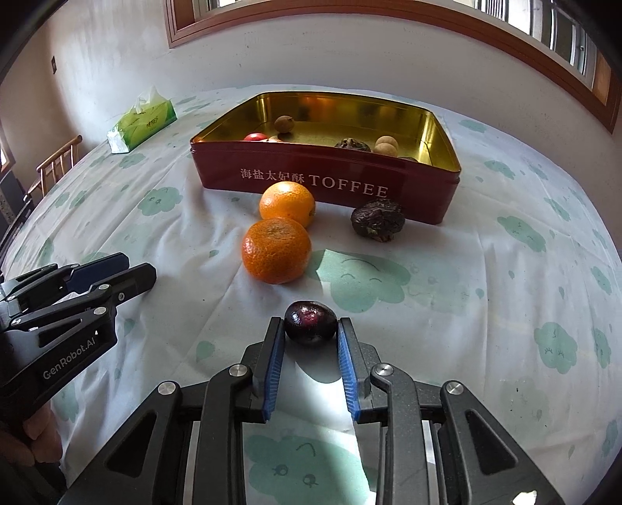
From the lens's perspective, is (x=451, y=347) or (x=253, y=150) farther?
(x=253, y=150)

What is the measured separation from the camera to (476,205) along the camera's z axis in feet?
0.641

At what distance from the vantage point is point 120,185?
24.7cm

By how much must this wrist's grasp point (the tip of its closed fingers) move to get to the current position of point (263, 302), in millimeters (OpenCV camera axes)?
(-29, -13, 13)

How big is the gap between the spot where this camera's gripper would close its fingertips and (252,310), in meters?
0.038

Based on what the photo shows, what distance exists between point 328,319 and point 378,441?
0.232ft

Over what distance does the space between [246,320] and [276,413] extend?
5.7 cm

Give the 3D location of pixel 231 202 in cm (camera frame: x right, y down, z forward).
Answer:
(-6.9, -5.4, 19.9)

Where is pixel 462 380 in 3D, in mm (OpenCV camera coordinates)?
(89, 68, 106)

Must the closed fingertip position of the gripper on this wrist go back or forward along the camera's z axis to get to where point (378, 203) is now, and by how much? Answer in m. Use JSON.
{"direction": "forward", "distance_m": 0.031}

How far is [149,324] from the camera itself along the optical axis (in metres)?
0.132

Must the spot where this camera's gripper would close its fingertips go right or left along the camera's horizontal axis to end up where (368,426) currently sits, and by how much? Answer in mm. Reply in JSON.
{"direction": "right", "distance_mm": 29}

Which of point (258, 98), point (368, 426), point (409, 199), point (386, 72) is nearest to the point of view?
point (368, 426)

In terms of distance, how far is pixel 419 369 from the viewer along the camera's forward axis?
4.49 inches

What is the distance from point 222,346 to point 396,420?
104 mm

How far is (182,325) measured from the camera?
132 mm

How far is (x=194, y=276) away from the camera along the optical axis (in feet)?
0.506

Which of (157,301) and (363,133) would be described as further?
(363,133)

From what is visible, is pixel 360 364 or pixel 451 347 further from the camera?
pixel 451 347

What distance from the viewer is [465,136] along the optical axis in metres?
0.308

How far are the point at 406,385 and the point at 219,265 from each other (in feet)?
0.452

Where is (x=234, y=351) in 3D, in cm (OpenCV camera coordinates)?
(-4.2, 4.9, 12.4)

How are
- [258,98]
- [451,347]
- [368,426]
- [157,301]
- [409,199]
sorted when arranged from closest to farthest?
[368,426], [451,347], [157,301], [409,199], [258,98]

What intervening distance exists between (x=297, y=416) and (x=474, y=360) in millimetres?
108

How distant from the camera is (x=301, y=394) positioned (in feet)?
0.362

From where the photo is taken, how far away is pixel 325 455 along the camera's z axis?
90mm

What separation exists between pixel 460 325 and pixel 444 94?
0.629m
